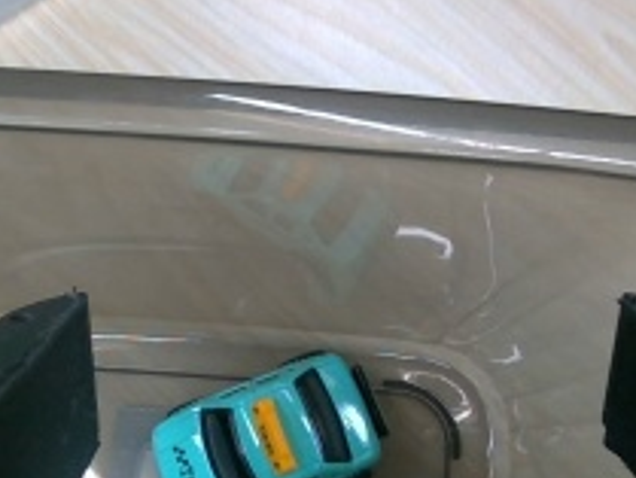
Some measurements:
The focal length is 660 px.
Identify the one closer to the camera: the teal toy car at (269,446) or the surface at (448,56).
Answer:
Of the teal toy car at (269,446) and the surface at (448,56), the one in front from the camera's view is the teal toy car at (269,446).
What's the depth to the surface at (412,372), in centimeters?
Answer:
Relative to the camera, the surface at (412,372) sits at a depth of 21.7 cm.
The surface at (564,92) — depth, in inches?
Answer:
Along the camera's viewing axis, the surface at (564,92) is 9.8 in out.
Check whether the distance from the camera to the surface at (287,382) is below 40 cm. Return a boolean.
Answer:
true
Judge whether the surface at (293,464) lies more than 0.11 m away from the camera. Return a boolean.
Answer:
true
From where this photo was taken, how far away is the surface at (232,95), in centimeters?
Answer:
The camera is separated from the surface at (232,95) by 10.2 cm.
